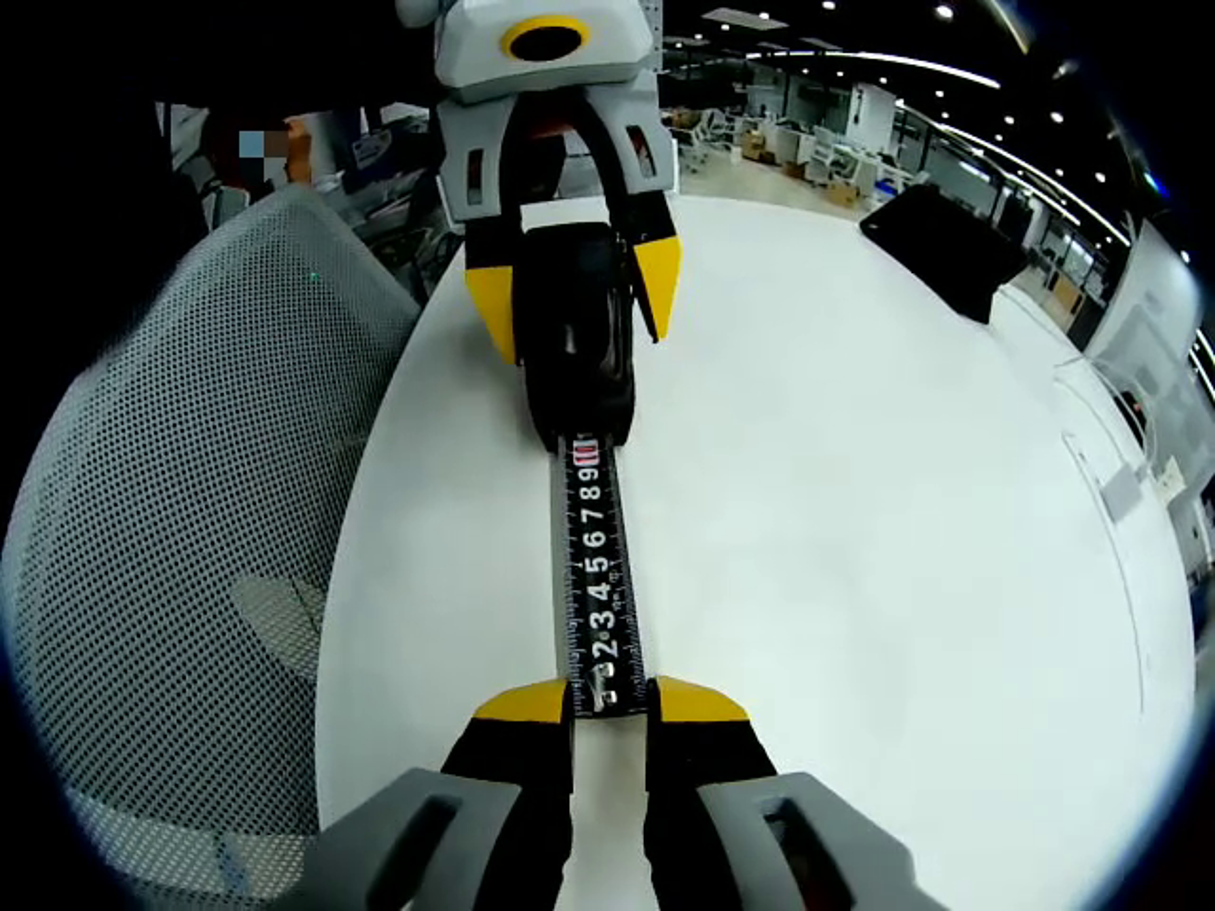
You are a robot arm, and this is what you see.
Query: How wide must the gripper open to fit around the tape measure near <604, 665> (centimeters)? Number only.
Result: 2
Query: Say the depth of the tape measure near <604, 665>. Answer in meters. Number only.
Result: 0.12
